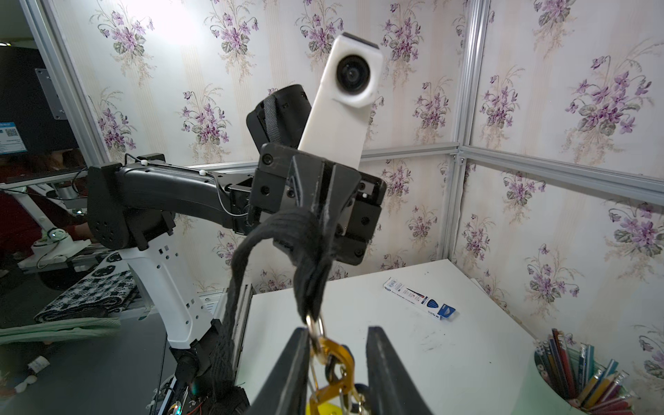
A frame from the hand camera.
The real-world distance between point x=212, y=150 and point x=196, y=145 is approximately 3.9 centimeters.
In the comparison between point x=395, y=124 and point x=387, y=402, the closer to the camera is point x=387, y=402.
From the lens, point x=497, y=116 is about 64.2 centimeters away.
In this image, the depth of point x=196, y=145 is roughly 63.0 centimeters.
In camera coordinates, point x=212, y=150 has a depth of 64.1 centimeters.
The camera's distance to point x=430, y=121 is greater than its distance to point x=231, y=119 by 10.4 centimeters.
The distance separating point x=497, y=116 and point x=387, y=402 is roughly 77.6 centimeters.
